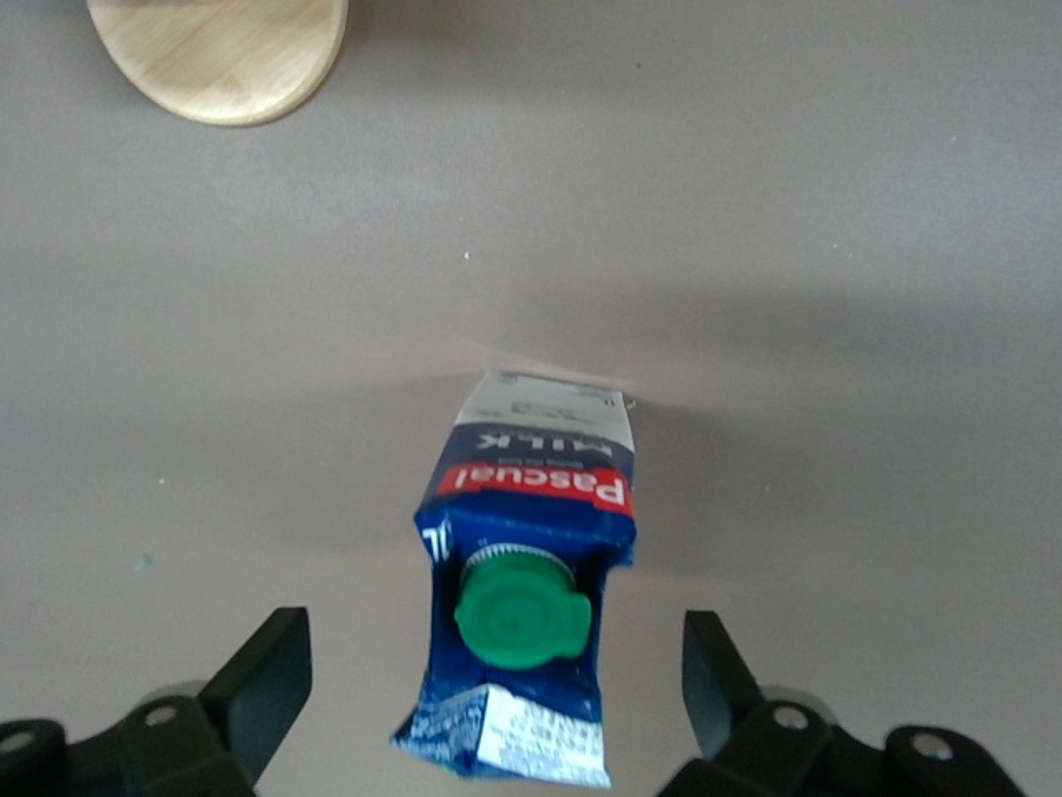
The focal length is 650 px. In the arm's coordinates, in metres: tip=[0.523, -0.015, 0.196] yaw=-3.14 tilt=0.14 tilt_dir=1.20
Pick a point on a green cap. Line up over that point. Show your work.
Green cap: at (520, 610)
Spot straight below the gripper: (498, 637)
Offset right in the picture ~ 0.006 m
Offset up in the picture ~ 0.008 m
Picture right, in the arm's axes = (cos(yaw), sin(yaw)) = (cos(-3.14), sin(-3.14)) = (-1.000, -0.002)
Picture up, in the arm's axes = (-sin(yaw), cos(yaw)) = (0.002, -1.000)
Move = offset right * picture right + offset up * picture up = 0.006 * (-1.000, -0.002) + 0.008 * (0.002, -1.000) = (-0.006, -0.008) m
Target = tip + move = (0.523, -0.015) + (-0.006, -0.008) = (0.517, -0.023) m
Distance to move = sqrt((-0.006)**2 + (-0.008)**2) = 0.010 m
Already lined up (within 0.02 m)? 0.010 < 0.02, so yes
